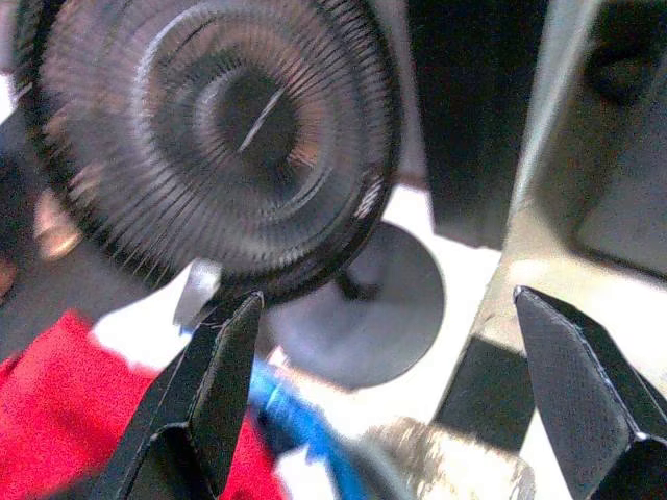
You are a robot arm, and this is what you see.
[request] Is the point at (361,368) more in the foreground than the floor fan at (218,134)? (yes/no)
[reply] no
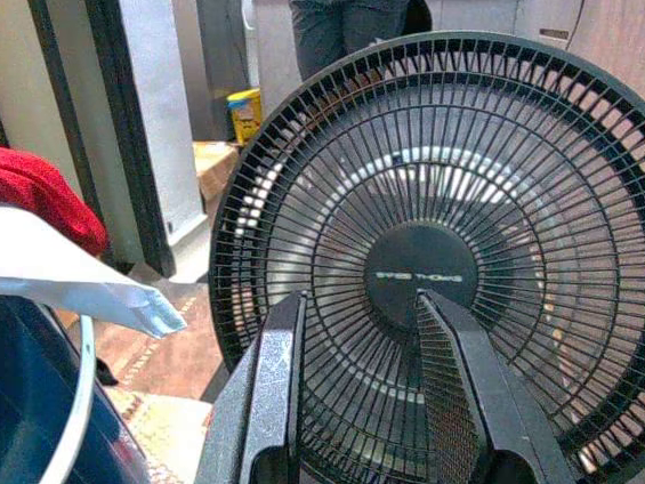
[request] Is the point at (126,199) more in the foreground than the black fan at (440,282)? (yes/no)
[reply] no
